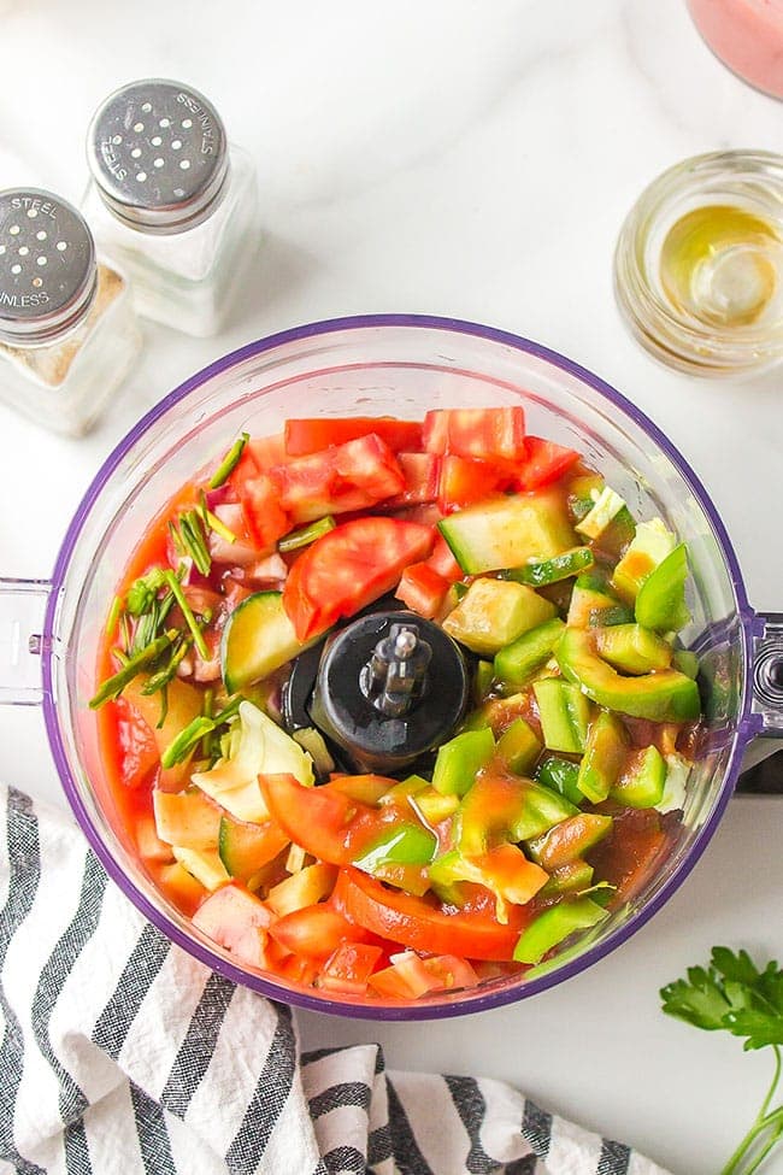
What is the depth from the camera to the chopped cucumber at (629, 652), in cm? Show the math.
Edges: (596, 649), (671, 649)
Real size across the line of sight ≈ 2.0 cm
Apparent size = 671 − 596 = 75 px
Focal length ≈ 2320 px
Depth = focal length × real size ÷ apparent size = 2320 × 2.0 ÷ 75 = 61.9 cm
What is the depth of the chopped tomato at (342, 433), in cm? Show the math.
Edges: (284, 439), (421, 434)
Real size across the line of sight ≈ 3.9 cm
Apparent size = √((421 − 284)² + (439 − 434)²) = 137 px
Depth = focal length × real size ÷ apparent size = 2320 × 3.9 ÷ 137 = 66.0 cm
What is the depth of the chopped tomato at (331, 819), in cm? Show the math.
Edges: (258, 779), (378, 837)
Real size across the line of sight ≈ 3.6 cm
Apparent size = √((378 − 258)² + (837 − 779)²) = 133 px
Depth = focal length × real size ÷ apparent size = 2320 × 3.6 ÷ 133 = 62.8 cm
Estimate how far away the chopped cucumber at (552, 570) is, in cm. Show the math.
Edges: (505, 579), (591, 550)
Real size across the line of sight ≈ 2.5 cm
Apparent size = √((591 − 505)² + (579 − 550)²) = 91 px
Depth = focal length × real size ÷ apparent size = 2320 × 2.5 ÷ 91 = 63.7 cm
